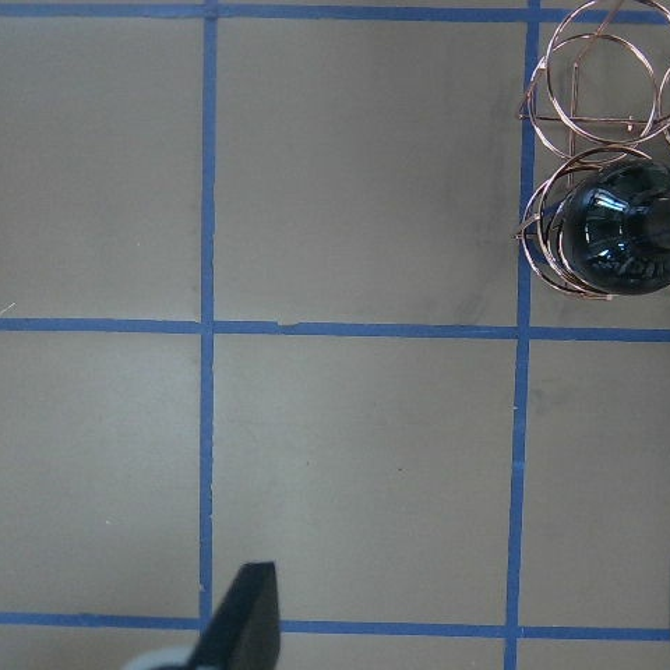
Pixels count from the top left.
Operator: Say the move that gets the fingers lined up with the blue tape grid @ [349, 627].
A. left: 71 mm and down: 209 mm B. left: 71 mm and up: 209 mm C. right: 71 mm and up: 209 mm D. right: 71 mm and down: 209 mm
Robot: A
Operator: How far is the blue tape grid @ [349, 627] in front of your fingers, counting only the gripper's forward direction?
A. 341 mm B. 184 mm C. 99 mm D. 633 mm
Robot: A
